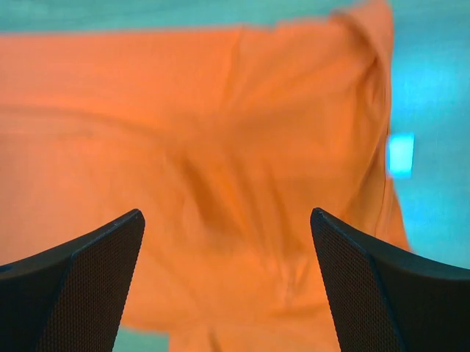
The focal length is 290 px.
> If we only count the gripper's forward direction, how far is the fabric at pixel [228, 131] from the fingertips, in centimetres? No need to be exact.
Looks like 12 centimetres.
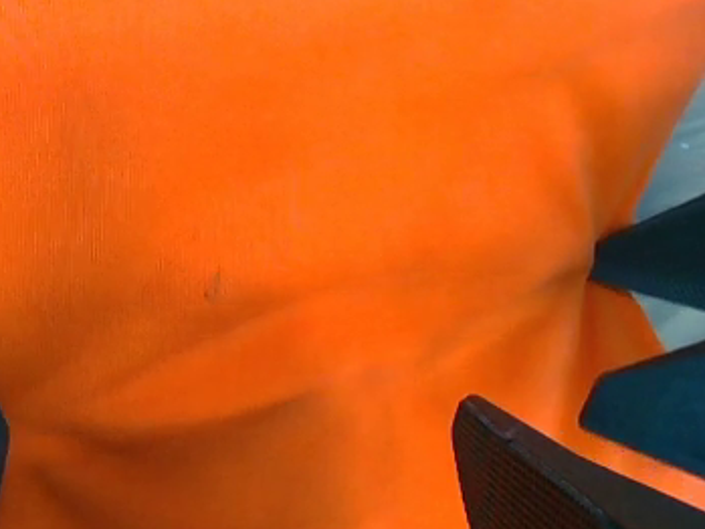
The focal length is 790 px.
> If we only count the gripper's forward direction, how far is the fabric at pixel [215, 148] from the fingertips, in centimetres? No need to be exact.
Looks like 5 centimetres.
